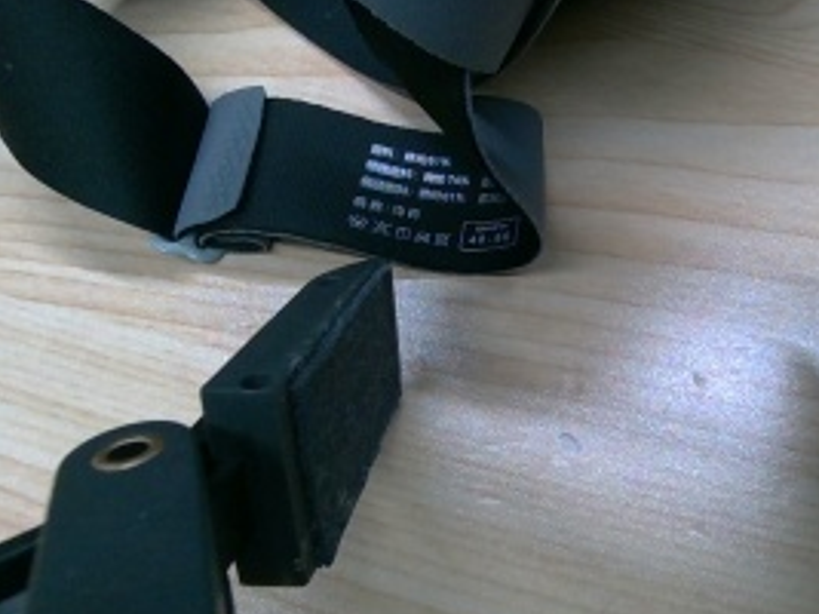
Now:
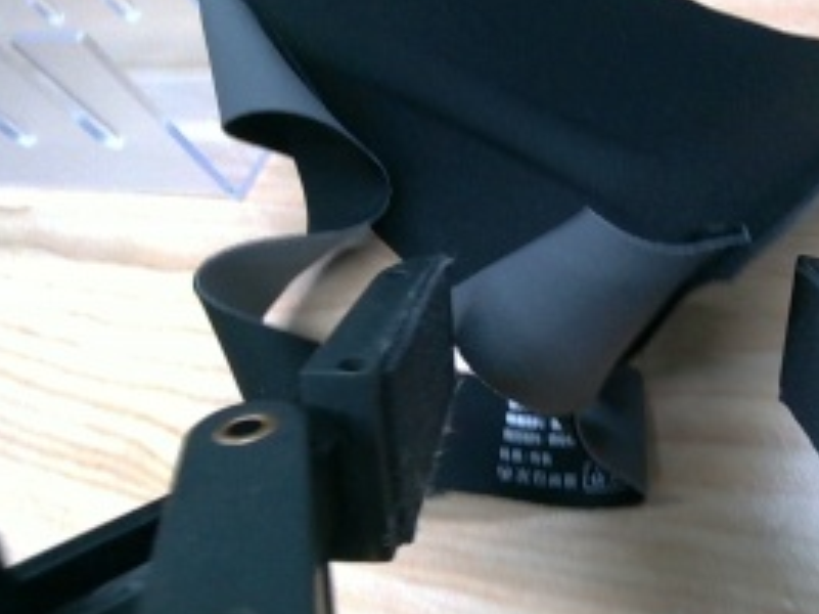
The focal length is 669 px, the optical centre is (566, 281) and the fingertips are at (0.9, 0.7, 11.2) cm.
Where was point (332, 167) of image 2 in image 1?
out of view
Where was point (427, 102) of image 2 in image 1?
out of view
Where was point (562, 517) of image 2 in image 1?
[427, 280]
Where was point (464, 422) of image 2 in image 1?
[312, 159]
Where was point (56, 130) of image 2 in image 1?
out of view
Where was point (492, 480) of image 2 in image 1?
[340, 228]
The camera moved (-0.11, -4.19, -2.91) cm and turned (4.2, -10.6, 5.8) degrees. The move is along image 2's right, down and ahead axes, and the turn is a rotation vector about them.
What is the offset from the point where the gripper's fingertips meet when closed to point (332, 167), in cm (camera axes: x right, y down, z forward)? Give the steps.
Same point in image 1: out of view, so can't triangulate
Depth by eye ≈ 19.7 cm
Right of the camera = (x − centre x) × depth / focal length = (332 − 566) × 19.7 / 669 = -6.9 cm
Down from the camera = (y − centre y) × depth / focal length = (167 − 281) × 19.7 / 669 = -3.4 cm
From the fingertips = (right, down, depth) − fingertips = (-6.9, -3.4, 19.7) − (0.9, 0.7, 11.2) = (-7.8, -4.1, 8.5) cm
Between the fingers? no
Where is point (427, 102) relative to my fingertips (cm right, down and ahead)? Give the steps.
Same point in image 1: out of view, so can't triangulate
Depth by eye ≈ 20.6 cm
Right of the camera = (x − centre x) × depth / focal length = (427 − 566) × 20.6 / 669 = -4.3 cm
Down from the camera = (y − centre y) × depth / focal length = (102 − 281) × 20.6 / 669 = -5.5 cm
From the fingertips = (right, down, depth) − fingertips = (-4.3, -5.5, 20.6) − (0.9, 0.7, 11.2) = (-5.2, -6.2, 9.4) cm
Between the fingers? no
